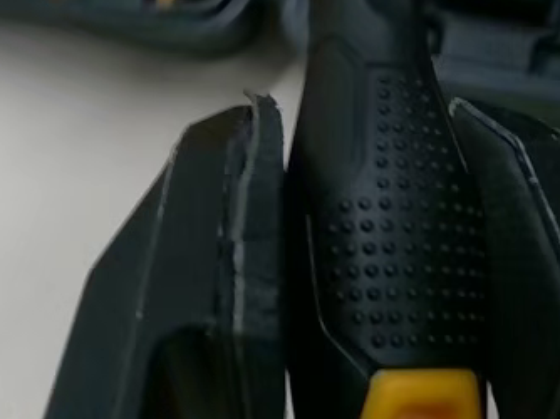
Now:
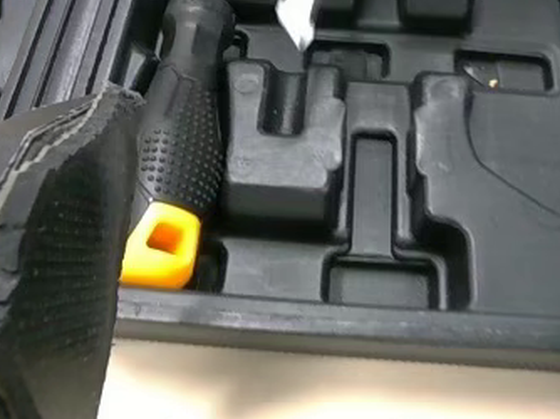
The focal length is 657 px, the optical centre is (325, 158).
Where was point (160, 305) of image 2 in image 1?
hidden
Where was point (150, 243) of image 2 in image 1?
hidden
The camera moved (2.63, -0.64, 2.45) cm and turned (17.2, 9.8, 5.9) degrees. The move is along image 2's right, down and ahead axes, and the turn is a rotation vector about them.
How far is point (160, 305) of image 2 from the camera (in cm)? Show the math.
Same point in image 1: hidden, so can't triangulate
Estimated depth ≈ 14.2 cm
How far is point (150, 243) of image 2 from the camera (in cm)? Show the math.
Same point in image 1: hidden, so can't triangulate
Estimated depth ≈ 15.3 cm
